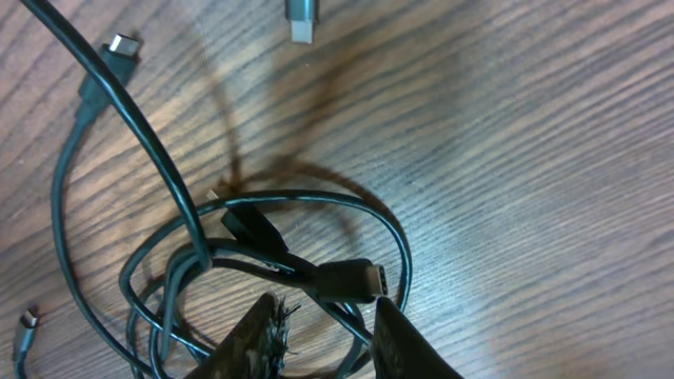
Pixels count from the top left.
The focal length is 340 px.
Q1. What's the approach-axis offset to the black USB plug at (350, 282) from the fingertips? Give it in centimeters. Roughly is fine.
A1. 1

